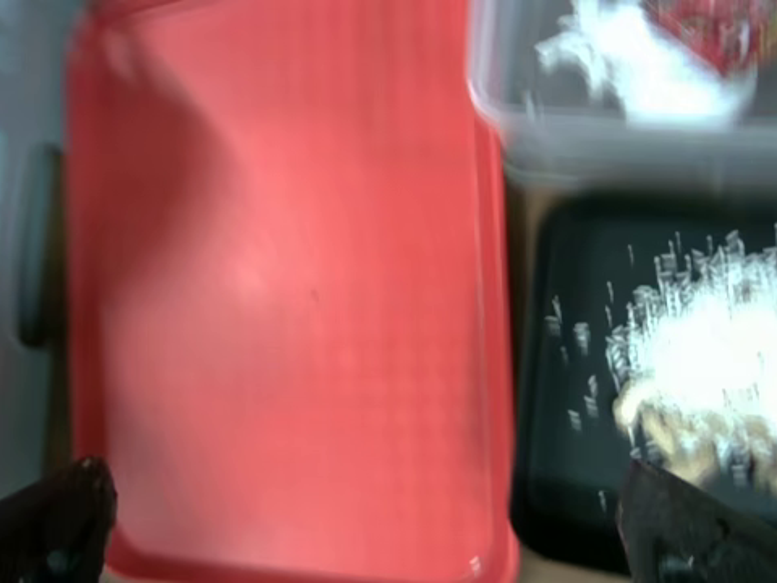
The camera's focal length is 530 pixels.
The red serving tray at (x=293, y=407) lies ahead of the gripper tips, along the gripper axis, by 20.0 cm.
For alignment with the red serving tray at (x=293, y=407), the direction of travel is left.
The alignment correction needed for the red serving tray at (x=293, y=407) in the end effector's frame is 4.7 cm left and 13.5 cm down.
